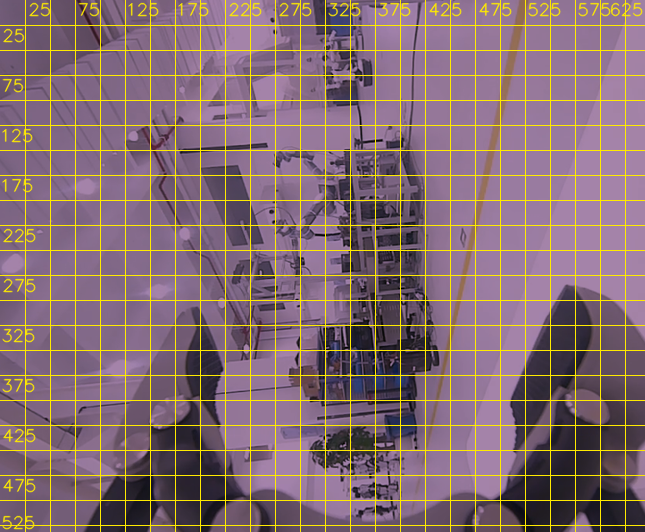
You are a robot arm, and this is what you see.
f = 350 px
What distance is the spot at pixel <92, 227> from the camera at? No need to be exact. 481 cm
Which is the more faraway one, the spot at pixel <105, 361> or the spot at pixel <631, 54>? The spot at pixel <105, 361>
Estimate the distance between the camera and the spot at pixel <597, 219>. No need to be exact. 28 cm
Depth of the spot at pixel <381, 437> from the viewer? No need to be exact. 550 cm
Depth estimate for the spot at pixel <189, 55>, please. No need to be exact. 553 cm
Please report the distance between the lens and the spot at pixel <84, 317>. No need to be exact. 505 cm
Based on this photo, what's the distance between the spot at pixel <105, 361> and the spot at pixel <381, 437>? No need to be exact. 431 cm
